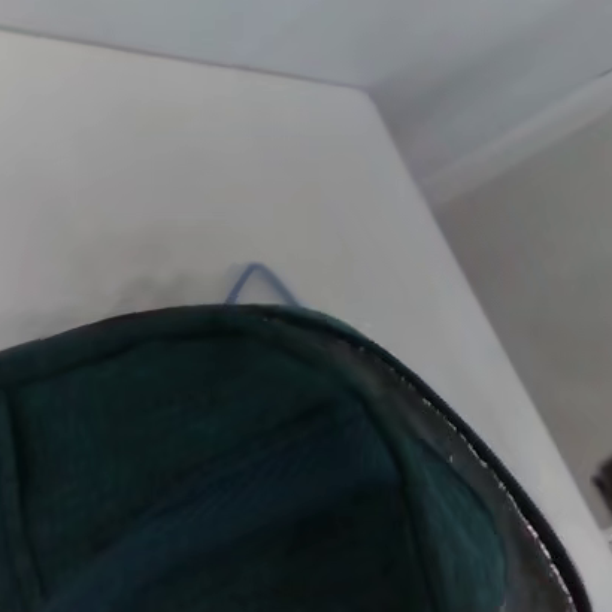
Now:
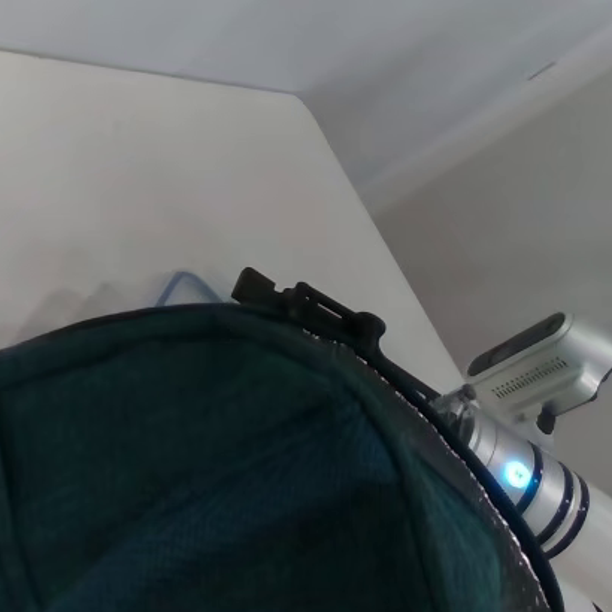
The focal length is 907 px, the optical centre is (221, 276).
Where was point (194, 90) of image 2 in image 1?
[262, 84]
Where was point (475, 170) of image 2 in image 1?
[543, 166]
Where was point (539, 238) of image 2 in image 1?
[608, 236]
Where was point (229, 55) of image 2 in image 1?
[297, 50]
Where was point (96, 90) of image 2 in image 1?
[167, 84]
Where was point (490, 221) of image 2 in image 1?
[557, 218]
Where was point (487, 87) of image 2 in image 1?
[558, 82]
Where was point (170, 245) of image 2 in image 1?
[236, 238]
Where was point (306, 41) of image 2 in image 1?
[375, 35]
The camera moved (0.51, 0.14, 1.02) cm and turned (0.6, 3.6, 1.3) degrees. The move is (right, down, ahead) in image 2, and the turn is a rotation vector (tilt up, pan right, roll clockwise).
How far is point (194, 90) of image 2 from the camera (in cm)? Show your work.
Same point in image 1: (262, 84)
Lens distortion: small
Without the rotation = (262, 84) rotated by (-0.6, -3.6, -1.3) degrees = (201, 94)
Parallax in x = 201 - 194 = 7 px, too small to triangulate
Depth by eye ≈ 70.8 cm
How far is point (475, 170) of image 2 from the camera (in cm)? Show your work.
Same point in image 1: (543, 166)
Lens distortion: small
Without the rotation = (543, 166) rotated by (-0.6, -3.6, -1.3) degrees = (477, 171)
Parallax in x = 477 - 475 = 2 px, too small to triangulate
Depth by eye ≈ 151.4 cm
